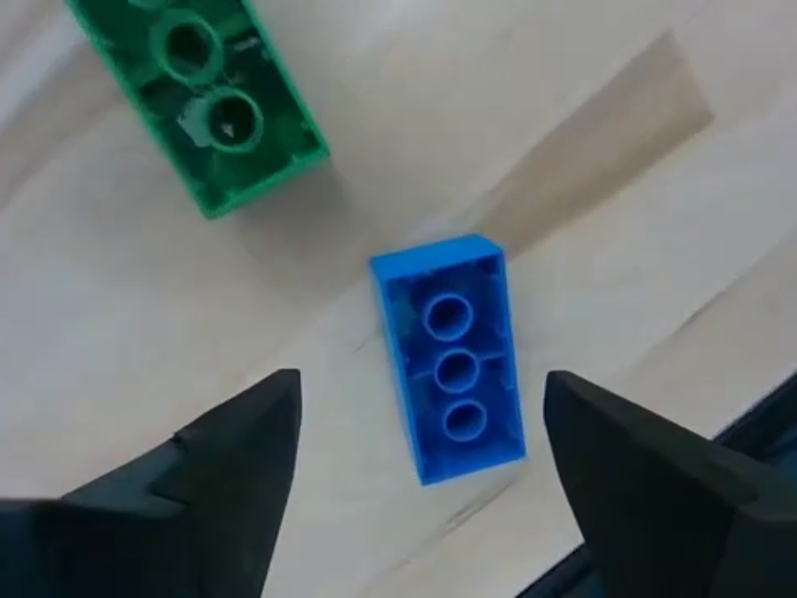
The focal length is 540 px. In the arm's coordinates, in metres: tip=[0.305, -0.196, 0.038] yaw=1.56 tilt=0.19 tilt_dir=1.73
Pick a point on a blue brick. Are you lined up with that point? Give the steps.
Blue brick: at (450, 381)
Where the gripper would land: (397, 334)
Gap right in the picture ≈ 0.015 m
Gap up in the picture ≈ -0.015 m
Picture right, in the arm's axes = (cos(yaw), sin(yaw)) = (cos(1.56), sin(1.56)) = (0.011, 1.000)
Picture up, in the arm's axes = (-sin(yaw), cos(yaw)) = (-1.000, 0.011)
Move = gap right × picture right + gap up × picture up = 0.015 × (0.011, 1.000) + (-0.015) × (-1.000, 0.011) = (0.015, 0.015) m
Goal = tip + move = (0.305, -0.196) + (0.015, 0.015) = (0.320, -0.181) m
Length of the move = √(0.015² + 0.015²) = 0.021 m
Lined up (within 0.02 m)? 0.021 ≥ 0.02, so no
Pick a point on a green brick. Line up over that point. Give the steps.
Green brick: at (200, 95)
Where the gripper would land: (397, 334)
Gap right in the picture ≈ -0.045 m
Gap up in the picture ≈ 0.059 m
Picture right, in the arm's axes = (cos(yaw), sin(yaw)) = (cos(1.56), sin(1.56)) = (0.011, 1.000)
Picture up, in the arm's axes = (-sin(yaw), cos(yaw)) = (-1.000, 0.011)
Move = gap right × picture right + gap up × picture up = -0.045 × (0.011, 1.000) + 0.059 × (-1.000, 0.011) = (-0.059, -0.044) m
Goal = tip + move = (0.305, -0.196) + (-0.059, -0.044) = (0.246, -0.240) m
Length of the move = √((-0.059)² + (-0.044)²) = 0.074 m
Lined up before the move (within 0.02 m)? 0.074 ≥ 0.02, so no
